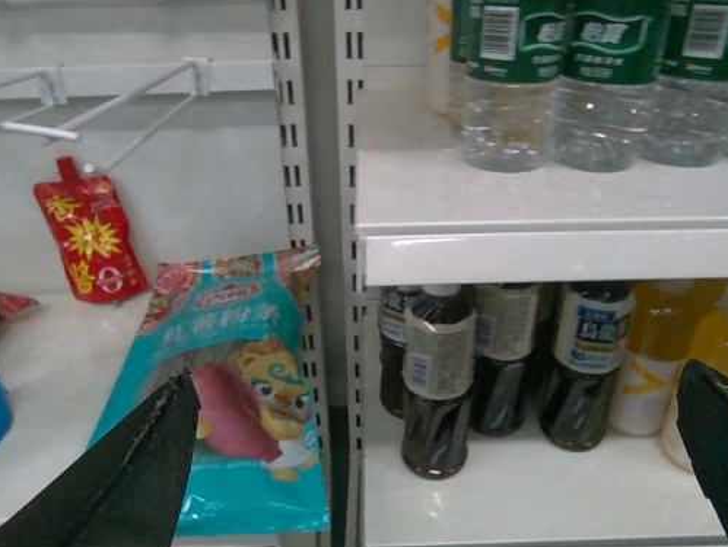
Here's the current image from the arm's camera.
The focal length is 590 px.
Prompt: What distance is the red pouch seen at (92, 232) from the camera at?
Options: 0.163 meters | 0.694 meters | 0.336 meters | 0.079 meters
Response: 0.694 meters

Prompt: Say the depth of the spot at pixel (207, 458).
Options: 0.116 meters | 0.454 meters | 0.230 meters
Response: 0.454 meters

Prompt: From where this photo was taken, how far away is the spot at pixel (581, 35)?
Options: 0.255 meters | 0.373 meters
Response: 0.373 meters

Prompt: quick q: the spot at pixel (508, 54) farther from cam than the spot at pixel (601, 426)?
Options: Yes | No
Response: No

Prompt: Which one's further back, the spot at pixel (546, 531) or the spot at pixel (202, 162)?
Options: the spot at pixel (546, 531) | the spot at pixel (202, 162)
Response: the spot at pixel (202, 162)

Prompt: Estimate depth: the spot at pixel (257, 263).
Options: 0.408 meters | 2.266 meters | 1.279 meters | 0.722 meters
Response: 0.722 meters

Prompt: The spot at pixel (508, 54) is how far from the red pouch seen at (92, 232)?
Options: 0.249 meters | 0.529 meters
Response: 0.529 meters

